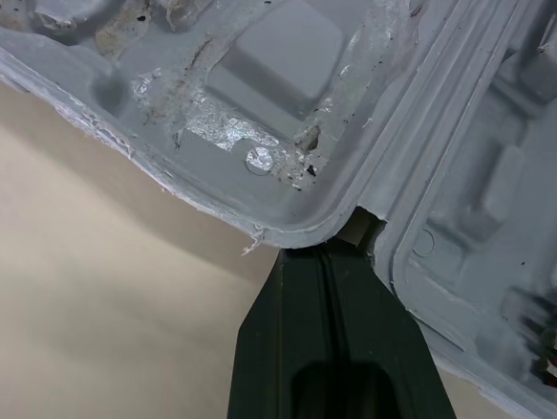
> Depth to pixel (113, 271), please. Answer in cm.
approx. 10.2 centimeters
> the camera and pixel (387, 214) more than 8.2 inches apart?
no
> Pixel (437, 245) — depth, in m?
approx. 0.109 meters
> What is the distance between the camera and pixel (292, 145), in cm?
approx. 10.9 centimeters
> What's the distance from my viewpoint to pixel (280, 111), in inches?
approx. 4.3 inches
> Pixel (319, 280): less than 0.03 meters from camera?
no
